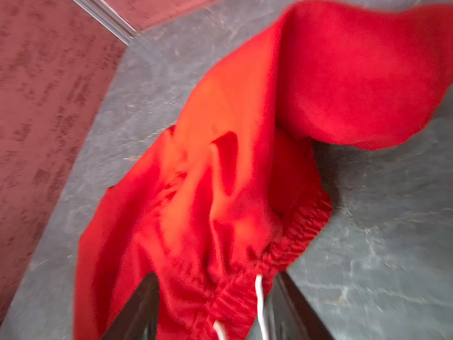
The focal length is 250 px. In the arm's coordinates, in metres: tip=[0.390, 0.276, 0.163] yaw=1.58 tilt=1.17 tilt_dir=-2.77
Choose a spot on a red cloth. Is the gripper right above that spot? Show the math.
Red cloth: pixel (220, 207)
Where the gripper would land: (330, 299)
Gap right in the image: about -0.021 m
Gap up in the image: about 0.043 m
Image right, in the arm's axes = (cos(yaw), sin(yaw)) = (cos(1.58), sin(1.58)) = (-0.009, 1.000)
Image up, in the arm's axes = (-sin(yaw), cos(yaw)) = (-1.000, -0.009)
Move = gap right * image right + gap up * image up = -0.021 * (-0.009, 1.000) + 0.043 * (-1.000, -0.009) = (-0.043, -0.021) m
Goal = tip + move = (0.390, 0.276) + (-0.043, -0.021) = (0.347, 0.255) m
Distance to move = sqrt((-0.043)^2 + (-0.021)^2) = 0.048 m
Lined up (within 0.02 m)? 0.048 >= 0.02, so no
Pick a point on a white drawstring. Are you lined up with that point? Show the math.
White drawstring: pixel (220, 329)
Where the gripper would land: (330, 299)
Gap right in the image: about -0.083 m
Gap up in the image: about -0.018 m
Image right, in the arm's axes = (cos(yaw), sin(yaw)) = (cos(1.58), sin(1.58)) = (-0.009, 1.000)
Image up, in the arm's axes = (-sin(yaw), cos(yaw)) = (-1.000, -0.009)
Move = gap right * image right + gap up * image up = -0.083 * (-0.009, 1.000) + (-0.018) * (-1.000, -0.009) = (0.019, -0.083) m
Goal = tip + move = (0.390, 0.276) + (0.019, -0.083) = (0.409, 0.193) m
Distance to move = sqrt(0.019^2 + (-0.083)^2) = 0.085 m
Lined up (within 0.02 m)? 0.085 >= 0.02, so no
